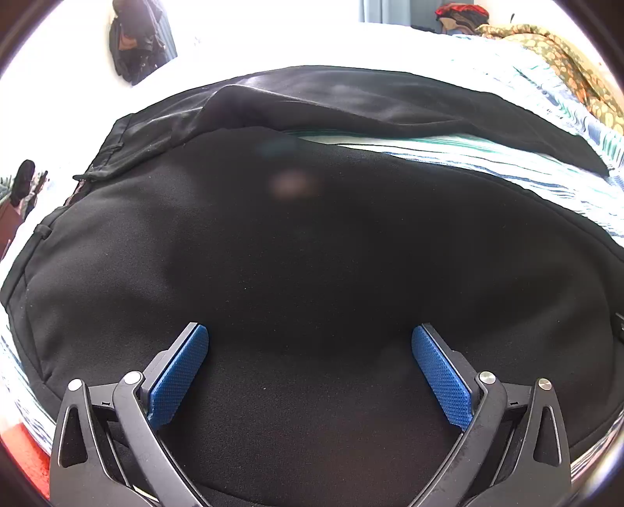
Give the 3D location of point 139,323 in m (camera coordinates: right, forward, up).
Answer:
(-0.093, 0.105, -0.036)

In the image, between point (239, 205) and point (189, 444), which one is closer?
point (189, 444)

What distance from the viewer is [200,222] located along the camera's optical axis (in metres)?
0.129

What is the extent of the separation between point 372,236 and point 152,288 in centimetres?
12.2

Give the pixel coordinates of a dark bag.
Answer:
[136, 42]

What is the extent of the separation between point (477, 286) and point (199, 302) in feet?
0.465

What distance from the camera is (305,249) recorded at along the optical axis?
0.117m

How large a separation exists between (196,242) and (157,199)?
2.28 inches

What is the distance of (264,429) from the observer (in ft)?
0.259

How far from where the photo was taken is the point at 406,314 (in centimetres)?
10.1

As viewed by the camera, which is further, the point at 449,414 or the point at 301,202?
the point at 301,202

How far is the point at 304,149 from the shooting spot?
140mm

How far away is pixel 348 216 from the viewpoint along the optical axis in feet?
0.399

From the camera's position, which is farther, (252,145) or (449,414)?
(252,145)

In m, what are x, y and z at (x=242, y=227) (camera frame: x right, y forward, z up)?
(-0.036, 0.125, 0.017)

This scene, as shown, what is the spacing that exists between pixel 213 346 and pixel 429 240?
0.117 m

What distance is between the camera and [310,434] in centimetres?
7.8

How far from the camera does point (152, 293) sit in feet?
0.370
